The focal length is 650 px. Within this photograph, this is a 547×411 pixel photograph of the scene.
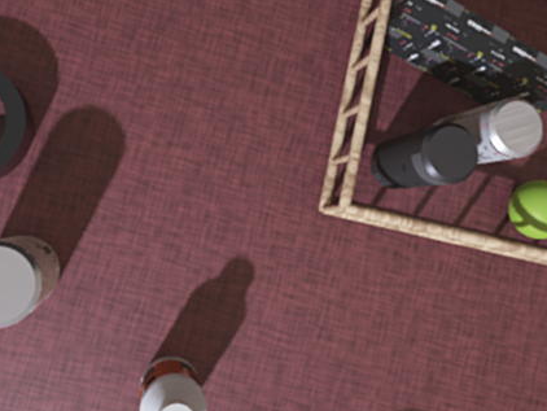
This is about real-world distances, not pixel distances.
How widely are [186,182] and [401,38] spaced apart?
257 millimetres

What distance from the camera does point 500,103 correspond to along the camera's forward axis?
0.567 metres

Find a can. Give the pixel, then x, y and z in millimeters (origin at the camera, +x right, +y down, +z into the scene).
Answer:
[3,280], at (-203, 56, 492)

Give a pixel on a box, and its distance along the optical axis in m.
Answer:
[471,52], 0.602 m

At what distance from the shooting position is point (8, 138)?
0.563m

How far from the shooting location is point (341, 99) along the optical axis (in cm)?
66.7

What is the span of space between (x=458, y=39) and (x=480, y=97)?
4.33 inches

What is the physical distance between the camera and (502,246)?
623 mm

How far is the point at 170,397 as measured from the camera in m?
0.540

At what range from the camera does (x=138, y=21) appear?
63.4cm

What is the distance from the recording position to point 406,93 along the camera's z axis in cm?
68.9

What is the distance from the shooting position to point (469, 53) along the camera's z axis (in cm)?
60.5

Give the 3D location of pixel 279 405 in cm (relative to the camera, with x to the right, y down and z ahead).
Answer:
(0.6, 19.7, 65.8)

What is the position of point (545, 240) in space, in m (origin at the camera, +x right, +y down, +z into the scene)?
(0.297, 0.038, 0.719)
